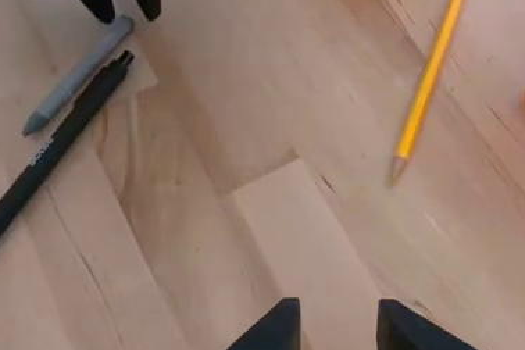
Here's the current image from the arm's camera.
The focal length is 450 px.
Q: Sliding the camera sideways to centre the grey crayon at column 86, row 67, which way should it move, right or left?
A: Left.
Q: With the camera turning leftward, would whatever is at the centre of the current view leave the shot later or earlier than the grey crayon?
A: Earlier.
